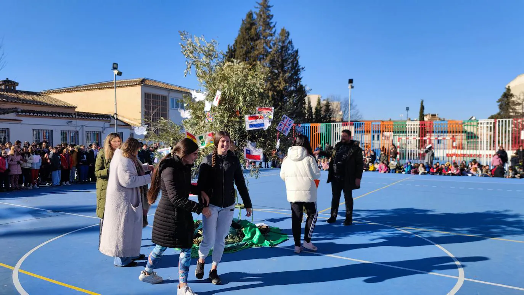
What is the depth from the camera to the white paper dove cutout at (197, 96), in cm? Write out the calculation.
Opposite edges: (190, 91), (205, 97)
True span across the line of sight ≈ 29.0 cm
Span in pixels = sqrt((205 - 190)^2 + (97 - 91)^2) = 16 px
Focal length ≈ 360 px
Depth = focal length * true span / span in pixels = 360 * 29.0 / 16 = 652.5 cm
